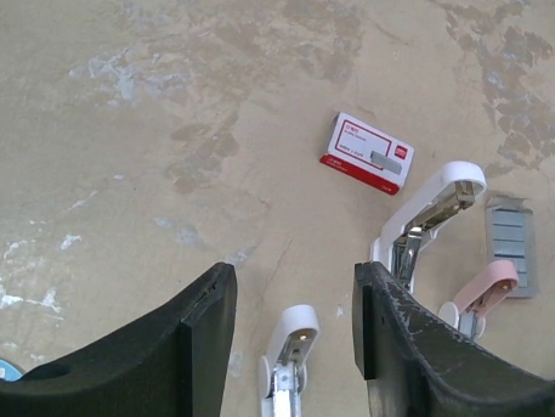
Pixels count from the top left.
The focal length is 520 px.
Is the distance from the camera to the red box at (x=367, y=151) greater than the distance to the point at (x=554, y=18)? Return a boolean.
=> false
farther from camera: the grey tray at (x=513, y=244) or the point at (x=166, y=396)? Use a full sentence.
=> Checking the grey tray at (x=513, y=244) against the point at (x=166, y=396), the farther from the camera turns out to be the grey tray at (x=513, y=244).
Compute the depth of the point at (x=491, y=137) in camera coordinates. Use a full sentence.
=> Looking through the camera, the point at (x=491, y=137) is about 45.6 centimetres away.
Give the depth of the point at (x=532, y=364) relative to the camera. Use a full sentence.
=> Along the camera's viewing axis, the point at (x=532, y=364) is 42.4 centimetres out.
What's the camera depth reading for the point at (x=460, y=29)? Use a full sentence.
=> Seen from the camera, the point at (x=460, y=29) lies at a depth of 47.0 centimetres.
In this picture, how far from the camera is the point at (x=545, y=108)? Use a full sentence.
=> The estimated depth of the point at (x=545, y=108) from the camera is 48.0 centimetres.
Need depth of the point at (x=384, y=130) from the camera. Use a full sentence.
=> From the lens, the point at (x=384, y=130) is about 42.7 centimetres away.
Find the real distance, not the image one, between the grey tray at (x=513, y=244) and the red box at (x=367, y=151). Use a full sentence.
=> The estimated distance from the red box at (x=367, y=151) to the grey tray at (x=513, y=244) is 15.6 centimetres.
